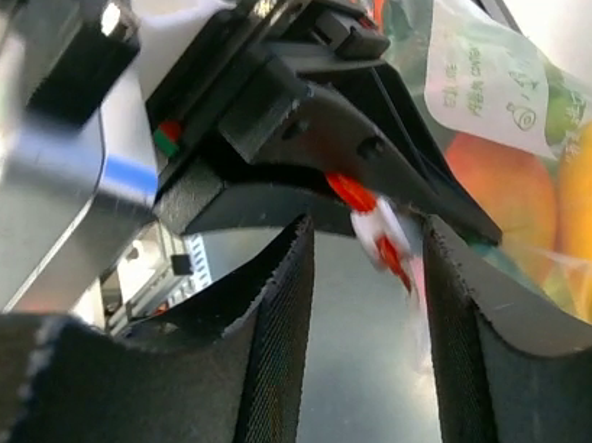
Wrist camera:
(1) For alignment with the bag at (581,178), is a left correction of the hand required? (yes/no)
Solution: No.
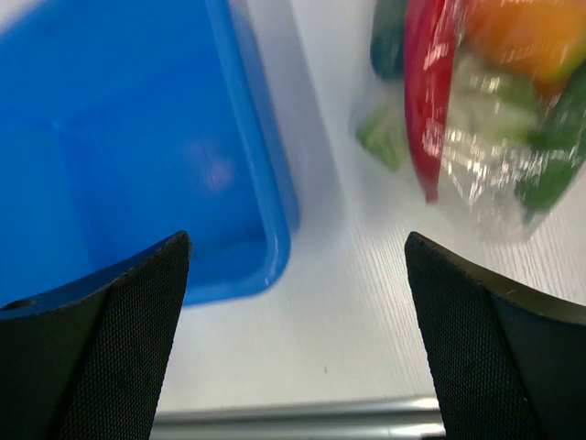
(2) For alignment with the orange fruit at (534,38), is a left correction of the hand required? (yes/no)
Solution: No.
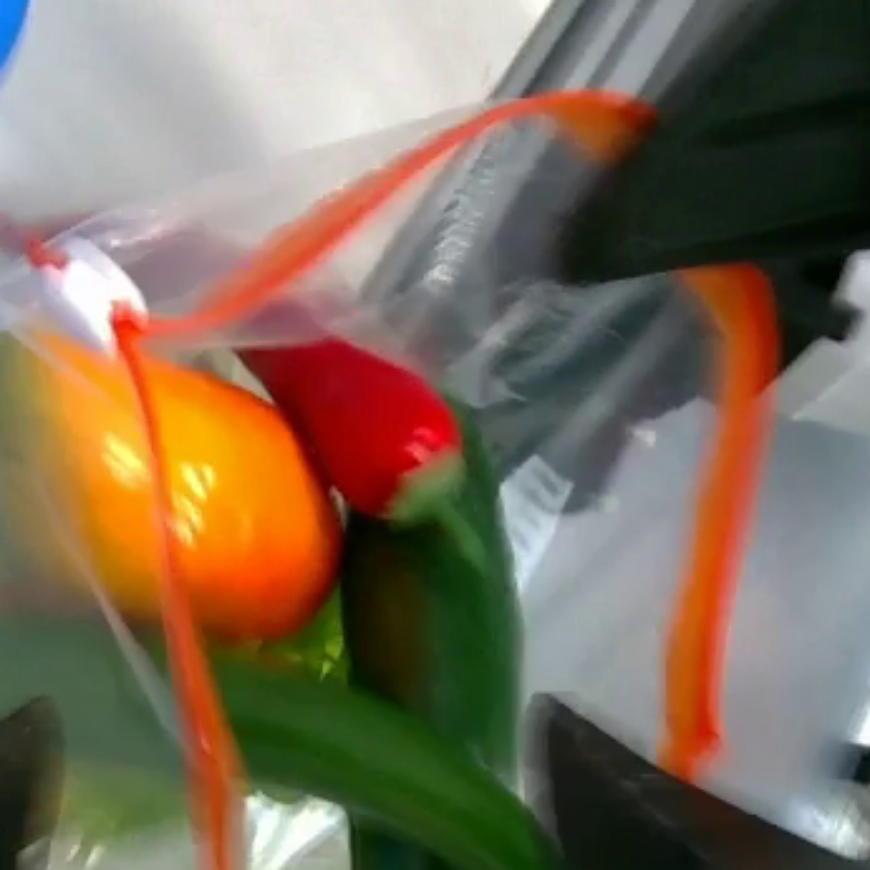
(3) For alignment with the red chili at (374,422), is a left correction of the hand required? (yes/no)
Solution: No.
